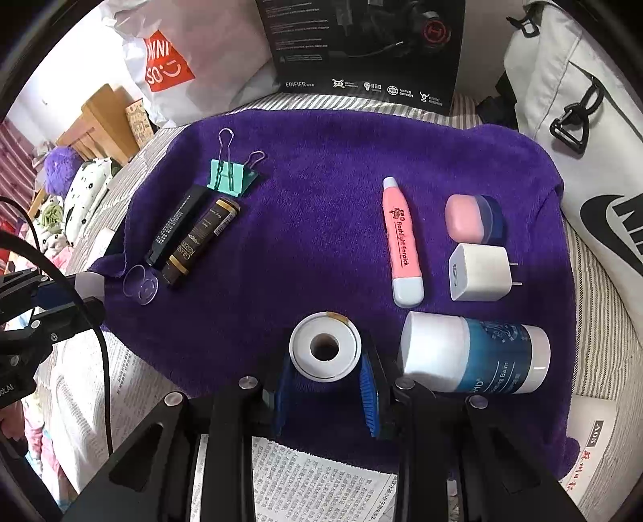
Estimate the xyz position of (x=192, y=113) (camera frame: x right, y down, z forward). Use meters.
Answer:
(-0.182, -0.217, 0.246)

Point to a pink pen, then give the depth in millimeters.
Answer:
(402,241), 134 millimeters

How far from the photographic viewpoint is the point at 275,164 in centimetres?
19.0

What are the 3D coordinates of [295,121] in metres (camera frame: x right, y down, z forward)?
(-0.026, -0.126, 0.176)

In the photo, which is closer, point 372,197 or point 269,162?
point 372,197

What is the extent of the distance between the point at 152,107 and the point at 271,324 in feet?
1.258

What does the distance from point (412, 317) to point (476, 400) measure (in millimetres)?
45

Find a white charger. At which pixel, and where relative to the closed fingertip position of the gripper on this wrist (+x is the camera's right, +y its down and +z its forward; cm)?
(478,271), offset (7.5, -3.7, -2.2)

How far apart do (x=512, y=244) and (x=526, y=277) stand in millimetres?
25

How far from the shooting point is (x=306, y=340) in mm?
102

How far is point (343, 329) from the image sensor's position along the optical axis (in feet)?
0.338

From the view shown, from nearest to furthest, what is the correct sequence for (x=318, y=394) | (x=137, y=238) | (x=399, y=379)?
(x=399, y=379) < (x=318, y=394) < (x=137, y=238)

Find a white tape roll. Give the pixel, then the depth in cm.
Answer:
(324, 346), 10.5 cm

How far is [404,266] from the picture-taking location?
128mm

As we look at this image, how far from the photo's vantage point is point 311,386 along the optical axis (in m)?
0.120

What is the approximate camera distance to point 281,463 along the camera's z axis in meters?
0.108

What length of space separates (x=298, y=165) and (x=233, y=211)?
0.064m

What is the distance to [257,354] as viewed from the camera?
0.132m

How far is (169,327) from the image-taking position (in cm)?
14.5

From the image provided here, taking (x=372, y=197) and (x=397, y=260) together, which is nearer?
(x=397, y=260)

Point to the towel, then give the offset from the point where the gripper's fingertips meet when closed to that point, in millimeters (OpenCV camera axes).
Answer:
(322, 225), offset (-4, -68, 30)
